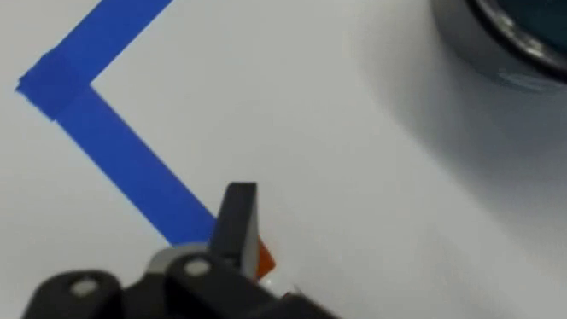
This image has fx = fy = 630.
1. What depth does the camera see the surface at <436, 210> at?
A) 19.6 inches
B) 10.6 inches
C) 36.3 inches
B
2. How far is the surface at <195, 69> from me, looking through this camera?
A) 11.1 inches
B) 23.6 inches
A
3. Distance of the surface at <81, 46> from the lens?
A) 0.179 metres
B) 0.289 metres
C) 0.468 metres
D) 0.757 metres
B
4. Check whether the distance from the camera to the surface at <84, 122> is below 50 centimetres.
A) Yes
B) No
A
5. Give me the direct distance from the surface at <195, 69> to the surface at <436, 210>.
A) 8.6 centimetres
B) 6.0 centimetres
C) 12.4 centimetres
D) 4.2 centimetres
C
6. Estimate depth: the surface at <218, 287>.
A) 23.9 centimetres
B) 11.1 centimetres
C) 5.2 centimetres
B
